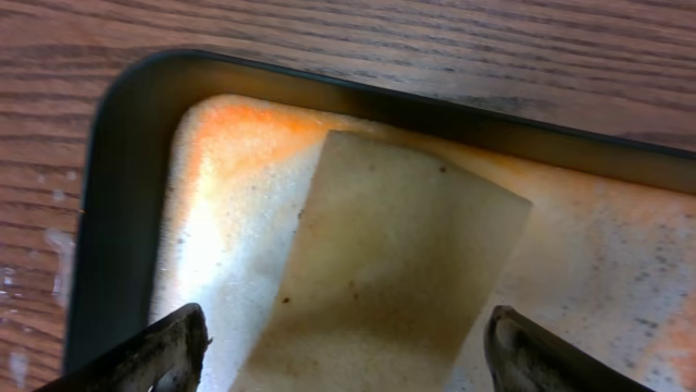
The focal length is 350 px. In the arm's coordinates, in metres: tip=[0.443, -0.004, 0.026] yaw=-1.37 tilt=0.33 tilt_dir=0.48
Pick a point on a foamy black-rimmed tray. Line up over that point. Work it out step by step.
Foamy black-rimmed tray: pixel (129, 163)
Where the gripper would land: (348, 303)
Gap right in the picture ≈ -0.061 m
Gap up in the picture ≈ 0.043 m
Picture right, in the arm's axes = (cos(yaw), sin(yaw)) = (cos(-1.37), sin(-1.37)) = (0.199, -0.980)
Picture up, in the arm's axes = (-sin(yaw), cos(yaw)) = (0.980, 0.199)
Move = gap right × picture right + gap up × picture up = -0.061 × (0.199, -0.980) + 0.043 × (0.980, 0.199) = (0.030, 0.068) m
Goal = tip + move = (0.443, -0.004) + (0.030, 0.068) = (0.473, 0.064) m
Length of the move = √(0.030² + 0.068²) = 0.074 m
Already lined up (within 0.02 m)? 0.074 ≥ 0.02, so no
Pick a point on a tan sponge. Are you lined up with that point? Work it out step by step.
Tan sponge: pixel (393, 261)
Where the gripper would land: (348, 303)
Gap right in the picture ≈ 0.013 m
Gap up in the picture ≈ 0.014 m
Picture right, in the arm's axes = (cos(yaw), sin(yaw)) = (cos(-1.37), sin(-1.37)) = (0.199, -0.980)
Picture up, in the arm's axes = (-sin(yaw), cos(yaw)) = (0.980, 0.199)
Move = gap right × picture right + gap up × picture up = 0.013 × (0.199, -0.980) + 0.014 × (0.980, 0.199) = (0.016, -0.010) m
Goal = tip + move = (0.443, -0.004) + (0.016, -0.010) = (0.459, -0.014) m
Length of the move = √(0.016² + (-0.010)²) = 0.019 m
Lined up (within 0.02 m)? 0.019 < 0.02, so yes
